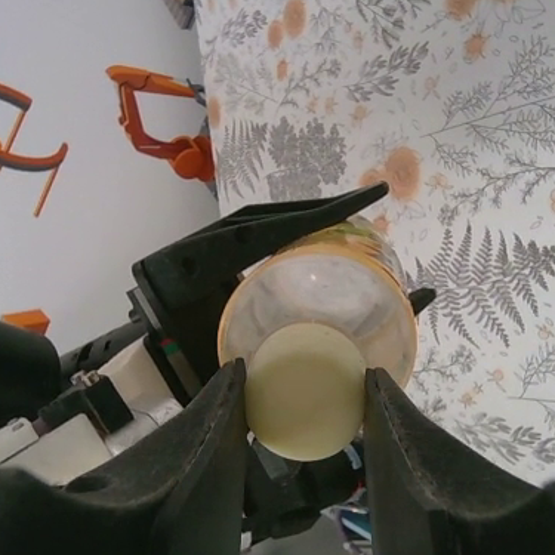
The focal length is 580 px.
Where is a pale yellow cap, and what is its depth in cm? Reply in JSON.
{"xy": [307, 369], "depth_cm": 13.7}
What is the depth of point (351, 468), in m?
0.612
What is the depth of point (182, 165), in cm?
84.5
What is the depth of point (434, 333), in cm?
50.6
